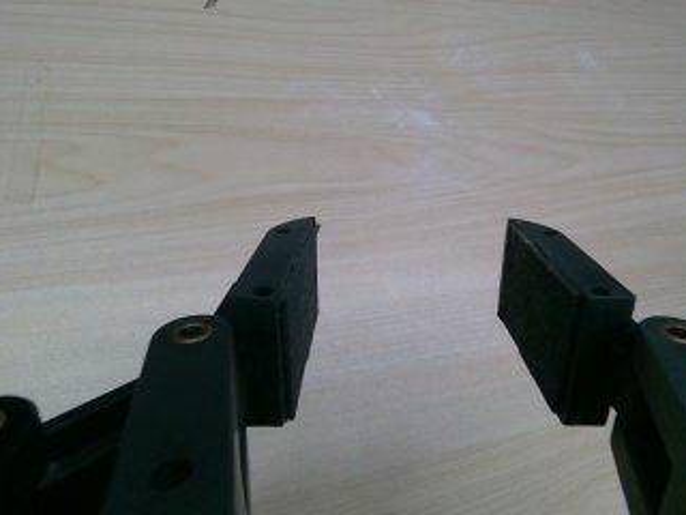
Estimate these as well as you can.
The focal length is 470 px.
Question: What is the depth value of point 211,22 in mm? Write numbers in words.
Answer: Two hundred seventy-five millimetres

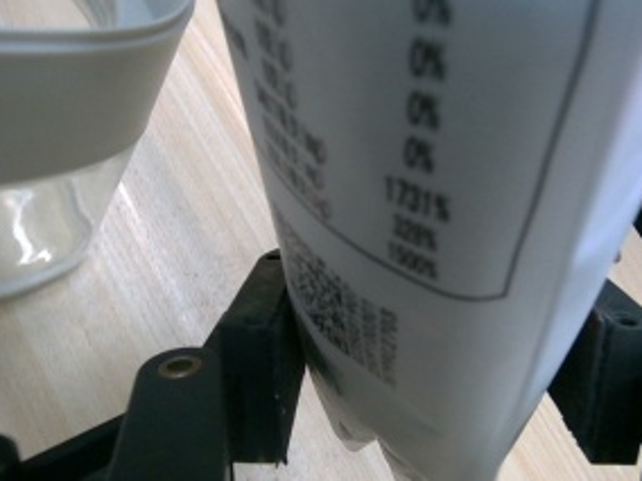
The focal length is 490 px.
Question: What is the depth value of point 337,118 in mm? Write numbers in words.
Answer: Forty-five millimetres

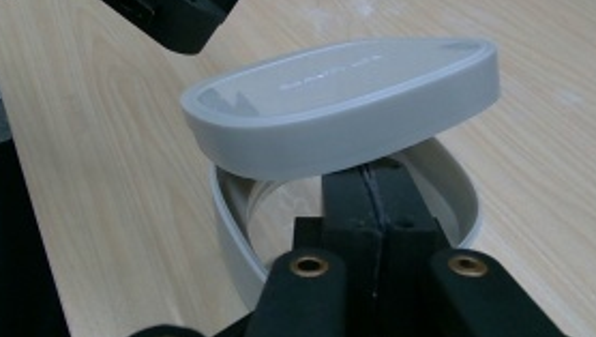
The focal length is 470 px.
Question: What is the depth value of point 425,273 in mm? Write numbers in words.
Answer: Seventy-two millimetres

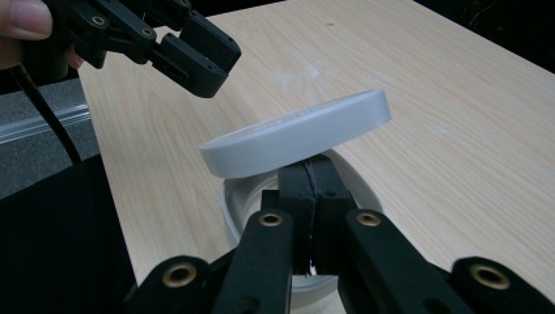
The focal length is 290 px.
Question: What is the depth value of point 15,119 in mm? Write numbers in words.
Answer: One thousand one hundred five millimetres

